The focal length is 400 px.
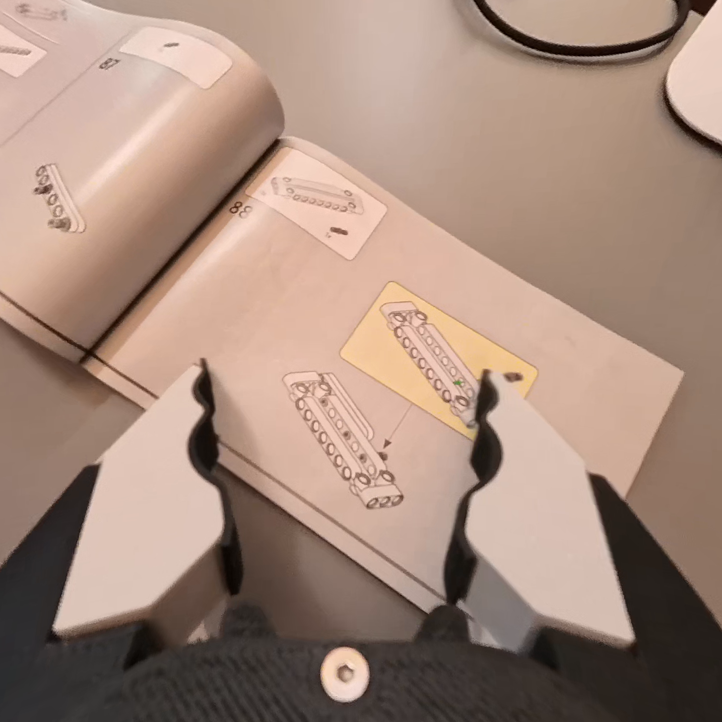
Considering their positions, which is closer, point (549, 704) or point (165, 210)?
point (549, 704)

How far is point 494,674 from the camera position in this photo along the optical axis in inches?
1.84

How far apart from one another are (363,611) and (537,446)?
0.08m

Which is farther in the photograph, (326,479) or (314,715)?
(326,479)

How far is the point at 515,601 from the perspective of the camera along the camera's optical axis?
6.1cm

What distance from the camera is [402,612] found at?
0.414 feet

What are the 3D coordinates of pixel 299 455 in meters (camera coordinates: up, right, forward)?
(-0.035, -0.022, 0.140)

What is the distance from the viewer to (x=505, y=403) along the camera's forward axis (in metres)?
0.11

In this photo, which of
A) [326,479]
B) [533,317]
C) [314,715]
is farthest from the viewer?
[533,317]

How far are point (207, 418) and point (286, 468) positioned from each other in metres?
0.05

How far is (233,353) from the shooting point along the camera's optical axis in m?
0.15

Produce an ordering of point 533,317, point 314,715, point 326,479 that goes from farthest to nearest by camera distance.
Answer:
point 533,317 → point 326,479 → point 314,715

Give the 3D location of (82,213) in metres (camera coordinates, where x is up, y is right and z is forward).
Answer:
(0.048, -0.093, 0.136)

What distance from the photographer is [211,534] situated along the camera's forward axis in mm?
68

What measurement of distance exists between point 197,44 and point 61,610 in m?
0.19

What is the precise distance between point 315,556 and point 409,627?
39mm

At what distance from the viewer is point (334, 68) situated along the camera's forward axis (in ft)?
0.67

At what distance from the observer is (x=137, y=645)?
0.05m

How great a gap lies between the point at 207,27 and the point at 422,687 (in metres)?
0.27

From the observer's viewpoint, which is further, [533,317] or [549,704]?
[533,317]

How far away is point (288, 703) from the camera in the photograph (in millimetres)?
43

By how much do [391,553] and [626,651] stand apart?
86 mm

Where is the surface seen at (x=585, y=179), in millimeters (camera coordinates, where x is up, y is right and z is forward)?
(77, 98, 188)
